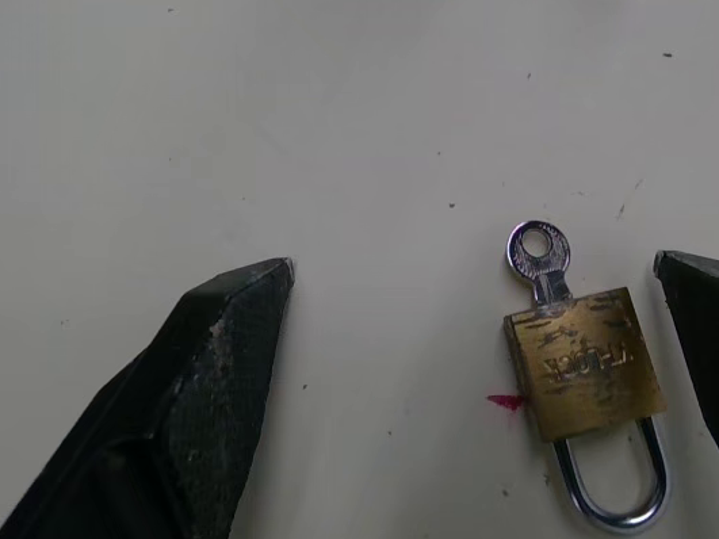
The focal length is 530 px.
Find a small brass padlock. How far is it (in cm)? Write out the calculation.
Position in the image: (586, 378)
Opposite edges: (525, 395), (648, 355)
Size in pixels = √((648 − 525)² + (395 − 355)²) = 129 px
True size ≈ 2.3 cm
Distance from the camera = focal length × true size ÷ size in pixels = 530 × 2.3 ÷ 129 = 9.4 cm
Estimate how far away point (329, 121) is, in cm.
11.6
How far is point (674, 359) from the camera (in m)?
0.103
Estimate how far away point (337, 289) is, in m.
0.106
